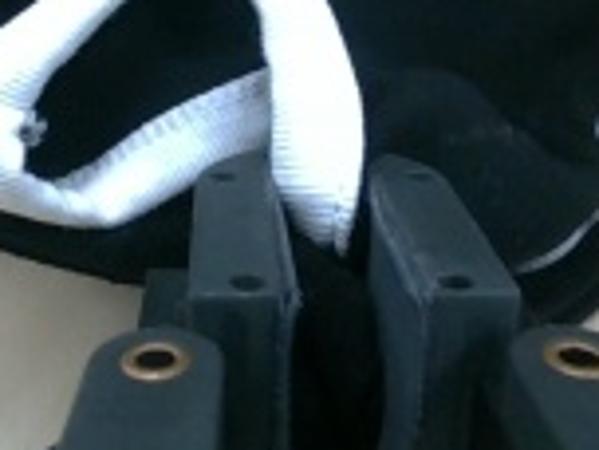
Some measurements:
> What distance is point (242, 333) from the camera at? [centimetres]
7.5 centimetres.
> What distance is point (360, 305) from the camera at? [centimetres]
9.2 centimetres.
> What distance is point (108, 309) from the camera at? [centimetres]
19.7 centimetres.
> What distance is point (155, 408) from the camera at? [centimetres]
6.4 centimetres.
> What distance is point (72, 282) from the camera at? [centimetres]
20.0 centimetres.
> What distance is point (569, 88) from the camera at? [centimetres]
25.3 centimetres.
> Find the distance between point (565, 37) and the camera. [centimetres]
26.8 centimetres.
